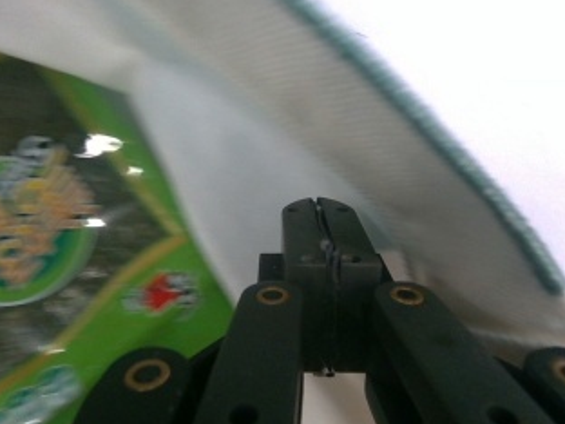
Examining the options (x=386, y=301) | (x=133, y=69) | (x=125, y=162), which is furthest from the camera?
(x=125, y=162)

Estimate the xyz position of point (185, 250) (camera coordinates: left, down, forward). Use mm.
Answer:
(34, 14, 139)

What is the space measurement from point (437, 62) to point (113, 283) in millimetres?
180

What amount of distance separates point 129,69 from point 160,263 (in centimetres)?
6.4

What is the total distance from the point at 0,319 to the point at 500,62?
247 mm

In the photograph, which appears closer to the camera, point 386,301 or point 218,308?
point 386,301

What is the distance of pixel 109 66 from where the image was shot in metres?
0.126

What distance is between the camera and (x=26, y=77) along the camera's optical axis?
14.0 cm

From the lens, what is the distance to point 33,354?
0.410ft

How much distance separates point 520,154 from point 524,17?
0.266ft

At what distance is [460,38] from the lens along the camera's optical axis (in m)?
0.203

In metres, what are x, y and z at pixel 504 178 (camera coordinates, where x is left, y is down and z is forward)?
(-0.109, -0.016, 0.192)

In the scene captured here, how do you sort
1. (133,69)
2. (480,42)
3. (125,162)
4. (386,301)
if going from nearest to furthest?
1. (386,301)
2. (133,69)
3. (125,162)
4. (480,42)

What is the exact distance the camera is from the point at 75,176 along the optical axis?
0.454 ft

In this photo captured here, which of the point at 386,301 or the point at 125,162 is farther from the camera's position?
the point at 125,162

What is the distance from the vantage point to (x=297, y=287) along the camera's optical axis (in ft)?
0.246

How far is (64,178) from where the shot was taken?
138mm

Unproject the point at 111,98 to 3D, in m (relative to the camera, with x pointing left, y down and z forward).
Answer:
(0.063, -0.042, 0.144)

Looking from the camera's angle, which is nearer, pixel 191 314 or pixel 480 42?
pixel 191 314

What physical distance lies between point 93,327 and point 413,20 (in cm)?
20.0

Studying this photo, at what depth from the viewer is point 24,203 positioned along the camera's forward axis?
13.4 centimetres

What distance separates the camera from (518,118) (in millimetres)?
200

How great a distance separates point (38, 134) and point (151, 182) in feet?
0.139
